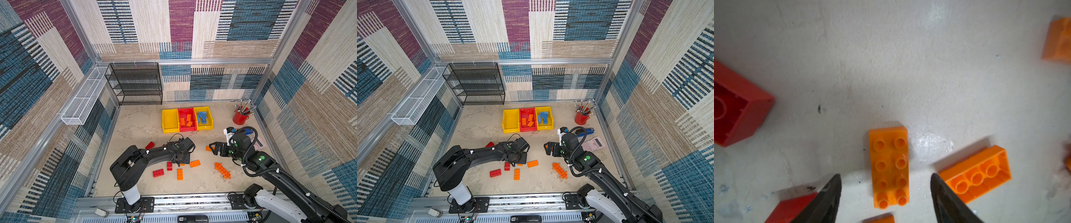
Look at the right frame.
The forward offset of the orange brick near column 889, row 167 from the gripper's fingertips along the approach axis is 1 cm.
